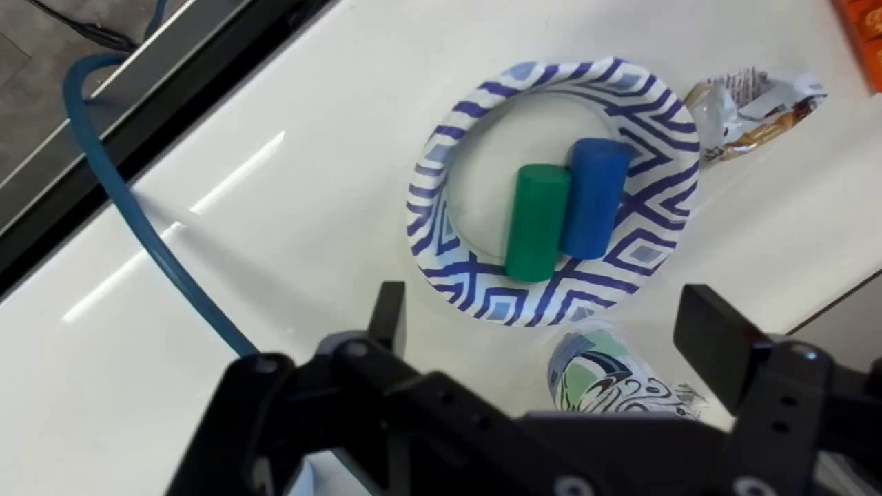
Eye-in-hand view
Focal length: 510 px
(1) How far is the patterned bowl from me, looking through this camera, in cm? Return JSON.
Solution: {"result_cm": 24.5}
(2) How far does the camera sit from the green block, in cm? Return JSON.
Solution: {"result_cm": 26.0}
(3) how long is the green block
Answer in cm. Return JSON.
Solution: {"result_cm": 6.7}
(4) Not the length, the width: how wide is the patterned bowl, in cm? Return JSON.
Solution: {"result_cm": 14.9}
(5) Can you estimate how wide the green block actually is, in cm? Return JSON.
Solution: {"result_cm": 2.8}
